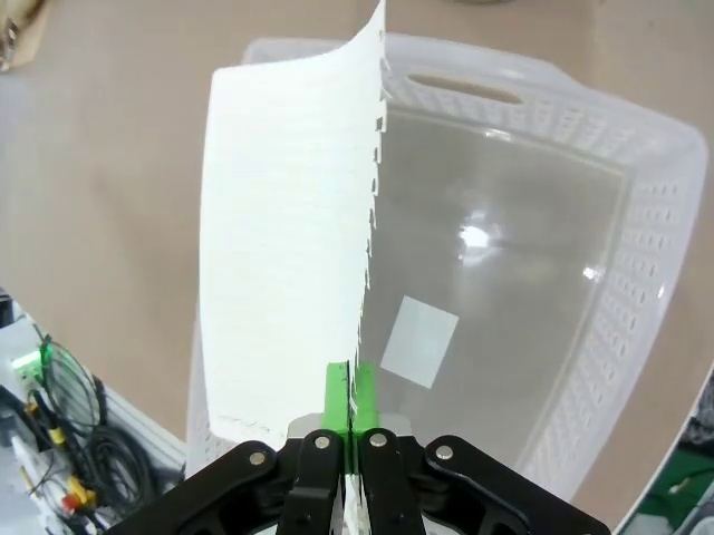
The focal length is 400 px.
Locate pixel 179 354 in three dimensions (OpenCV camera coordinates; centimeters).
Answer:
(-15.5, 6.7, 32.7)

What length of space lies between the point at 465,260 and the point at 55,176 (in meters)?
0.461

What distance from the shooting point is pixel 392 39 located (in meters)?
0.150

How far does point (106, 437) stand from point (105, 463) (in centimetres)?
9.3

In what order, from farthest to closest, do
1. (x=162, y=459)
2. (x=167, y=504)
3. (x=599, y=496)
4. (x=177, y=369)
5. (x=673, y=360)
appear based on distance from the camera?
(x=162, y=459), (x=177, y=369), (x=599, y=496), (x=673, y=360), (x=167, y=504)

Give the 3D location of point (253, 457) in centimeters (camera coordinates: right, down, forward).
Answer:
(-2.6, 4.4, 9.1)

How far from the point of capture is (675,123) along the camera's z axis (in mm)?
113

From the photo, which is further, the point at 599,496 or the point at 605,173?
the point at 599,496

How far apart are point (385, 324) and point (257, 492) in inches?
6.70

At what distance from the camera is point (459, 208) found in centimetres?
22.3

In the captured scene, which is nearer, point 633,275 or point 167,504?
point 167,504

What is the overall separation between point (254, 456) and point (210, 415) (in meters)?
0.156

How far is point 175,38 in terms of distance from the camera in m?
0.283

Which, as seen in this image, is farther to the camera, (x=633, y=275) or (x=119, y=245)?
(x=119, y=245)

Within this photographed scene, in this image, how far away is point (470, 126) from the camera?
21.3 centimetres

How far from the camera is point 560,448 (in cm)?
17.8

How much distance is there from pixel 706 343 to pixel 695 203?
123 millimetres

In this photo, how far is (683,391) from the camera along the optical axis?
18.8 centimetres

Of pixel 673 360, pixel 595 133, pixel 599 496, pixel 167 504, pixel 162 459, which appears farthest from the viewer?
pixel 162 459

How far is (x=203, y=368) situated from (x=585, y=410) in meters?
0.204

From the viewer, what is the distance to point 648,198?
0.158m

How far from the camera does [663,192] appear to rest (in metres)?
0.141

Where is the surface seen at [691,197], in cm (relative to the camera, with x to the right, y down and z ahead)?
(12.9, -3.1, 11.7)
